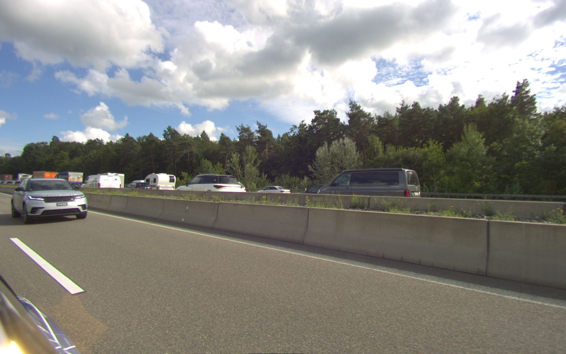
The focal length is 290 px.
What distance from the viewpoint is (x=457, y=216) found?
5.08m

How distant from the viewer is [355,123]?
6059 cm

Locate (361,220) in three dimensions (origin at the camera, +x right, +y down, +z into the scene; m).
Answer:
(1.70, 0.88, 6.02)

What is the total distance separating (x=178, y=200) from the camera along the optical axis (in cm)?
1155

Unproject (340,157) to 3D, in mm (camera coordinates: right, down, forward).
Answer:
(7892, -2262, 37662)

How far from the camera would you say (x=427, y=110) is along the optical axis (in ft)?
170

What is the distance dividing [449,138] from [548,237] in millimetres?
58054

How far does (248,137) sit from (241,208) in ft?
227

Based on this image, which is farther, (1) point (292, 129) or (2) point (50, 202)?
(1) point (292, 129)

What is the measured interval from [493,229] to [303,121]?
62.3 m

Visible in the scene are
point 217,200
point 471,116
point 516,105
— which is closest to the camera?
point 217,200

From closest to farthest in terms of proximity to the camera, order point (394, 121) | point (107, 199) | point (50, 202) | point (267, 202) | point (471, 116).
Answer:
point (267, 202)
point (50, 202)
point (107, 199)
point (471, 116)
point (394, 121)

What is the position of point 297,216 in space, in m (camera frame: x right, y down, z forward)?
(0.46, 0.93, 7.09)

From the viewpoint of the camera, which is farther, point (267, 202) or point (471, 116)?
point (471, 116)

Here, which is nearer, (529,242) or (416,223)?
(529,242)

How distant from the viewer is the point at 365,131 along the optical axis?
195 feet

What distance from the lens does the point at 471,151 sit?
2934 cm

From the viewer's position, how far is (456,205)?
6.01 meters

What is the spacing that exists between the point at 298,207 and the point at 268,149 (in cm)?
7119

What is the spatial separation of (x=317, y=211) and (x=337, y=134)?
56.7 meters

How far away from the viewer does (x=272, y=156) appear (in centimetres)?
7186

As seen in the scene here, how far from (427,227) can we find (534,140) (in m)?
29.9

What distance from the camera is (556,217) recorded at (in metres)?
4.89
